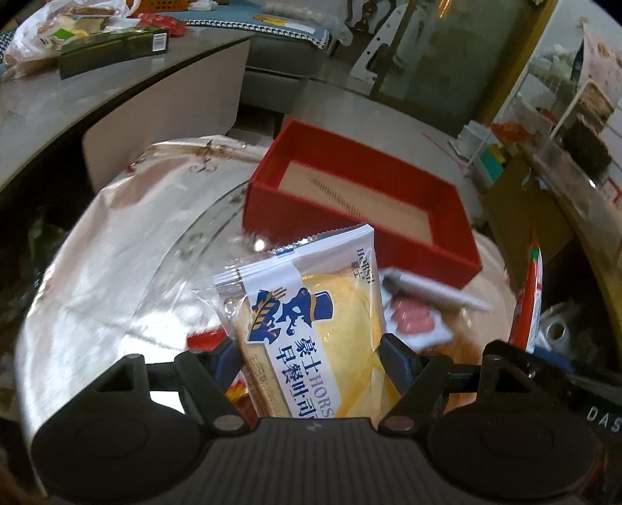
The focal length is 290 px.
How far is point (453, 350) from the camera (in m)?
0.260
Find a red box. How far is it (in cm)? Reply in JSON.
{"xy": [286, 218], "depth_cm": 29.7}
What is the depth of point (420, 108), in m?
1.629
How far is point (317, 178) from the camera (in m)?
0.425
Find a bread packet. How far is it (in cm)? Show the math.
Pixel: (303, 311)
Opposite edges: (238, 342), (384, 321)
Size in the image = √((384 − 238)² + (342 − 321)²) = 148 px
True size ≈ 7.1 cm
Distance = focal length × true size / size in the image = 290 × 7.1 / 148 = 13.9 cm
